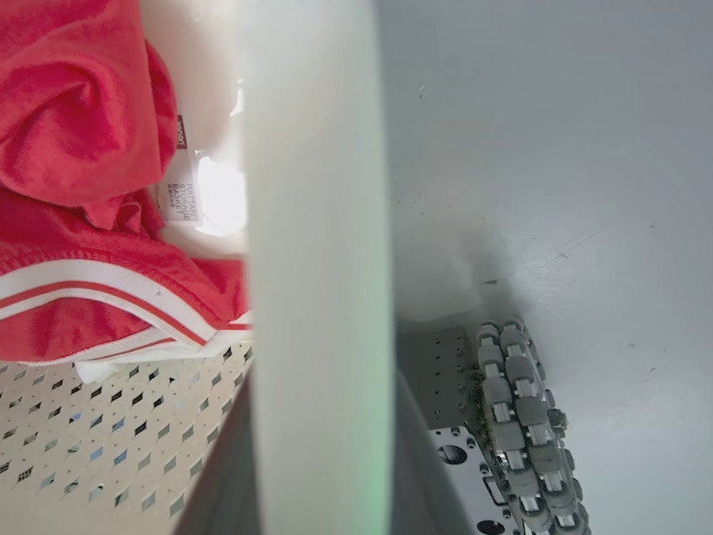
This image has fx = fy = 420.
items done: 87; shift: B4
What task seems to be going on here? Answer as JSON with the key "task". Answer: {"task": "handling laundry"}
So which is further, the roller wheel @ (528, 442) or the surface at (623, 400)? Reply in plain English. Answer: The surface at (623, 400) is further.
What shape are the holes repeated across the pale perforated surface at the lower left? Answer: Diamond-shaped
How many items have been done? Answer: 87 items
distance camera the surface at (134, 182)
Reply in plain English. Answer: The depth is 6.3 inches.
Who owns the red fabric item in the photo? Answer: The photo can't show who owns it.
